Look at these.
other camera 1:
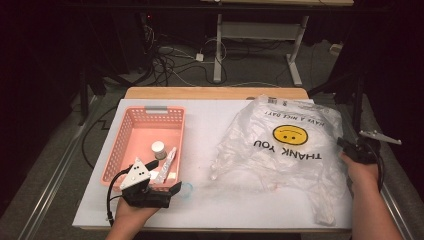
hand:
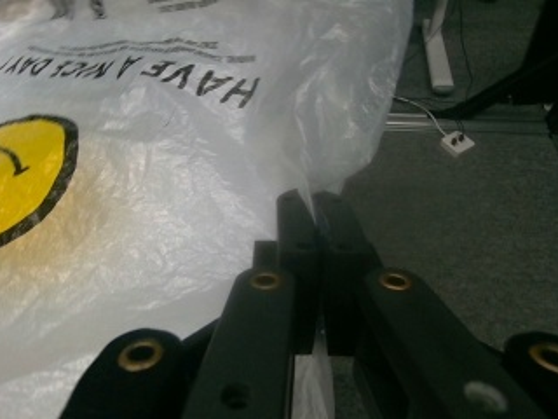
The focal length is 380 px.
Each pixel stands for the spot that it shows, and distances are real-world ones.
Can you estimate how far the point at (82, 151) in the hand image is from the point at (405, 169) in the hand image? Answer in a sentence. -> The estimated distance from the point at (82, 151) in the hand image to the point at (405, 169) in the hand image is 90.9 centimeters.
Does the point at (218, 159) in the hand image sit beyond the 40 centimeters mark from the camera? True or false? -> false
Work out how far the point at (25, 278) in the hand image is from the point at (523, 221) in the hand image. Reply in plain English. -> Straight-line distance, the point at (25, 278) in the hand image to the point at (523, 221) in the hand image: 97.3 centimeters.
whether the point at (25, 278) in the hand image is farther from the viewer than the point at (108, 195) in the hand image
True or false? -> false
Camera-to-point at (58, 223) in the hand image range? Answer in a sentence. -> The scene depth at the point at (58, 223) in the hand image is 15.0 centimeters.
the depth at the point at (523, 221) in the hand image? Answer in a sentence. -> The distance from the camera to the point at (523, 221) in the hand image comes out to 85.9 centimeters.
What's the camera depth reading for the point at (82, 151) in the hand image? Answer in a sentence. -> In camera coordinates, the point at (82, 151) in the hand image has a depth of 17.2 centimeters.
